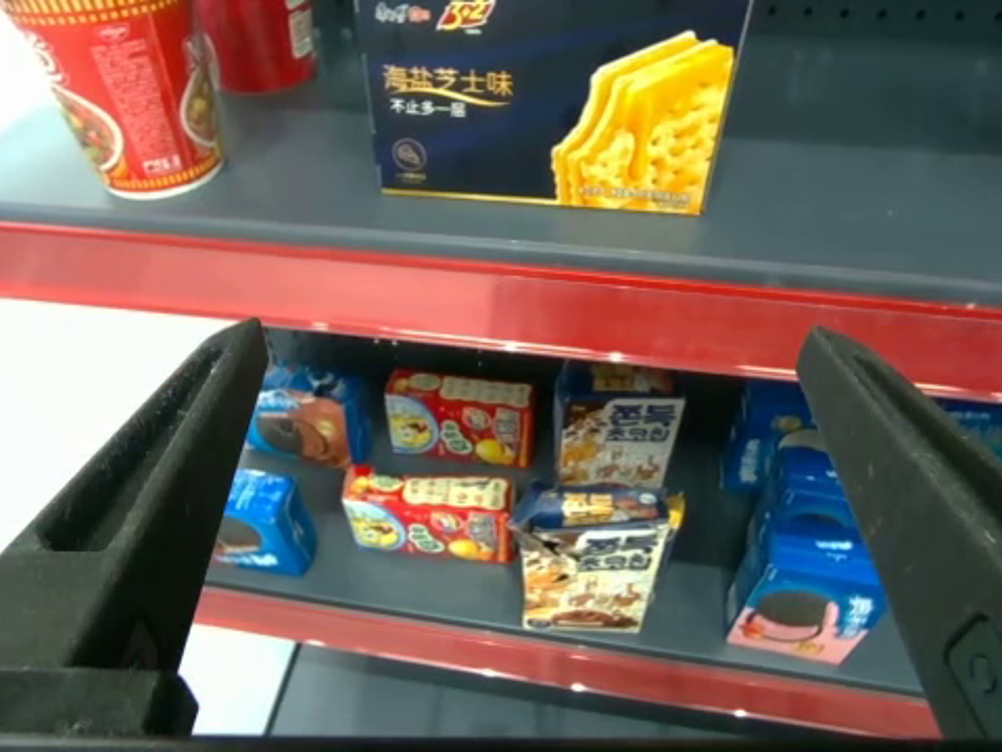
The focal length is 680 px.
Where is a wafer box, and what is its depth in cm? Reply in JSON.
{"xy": [550, 101], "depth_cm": 31.2}
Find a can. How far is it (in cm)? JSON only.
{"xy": [117, 49], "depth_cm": 32.8}
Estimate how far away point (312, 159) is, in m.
0.398
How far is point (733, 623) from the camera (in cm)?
58.5
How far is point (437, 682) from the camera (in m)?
0.967
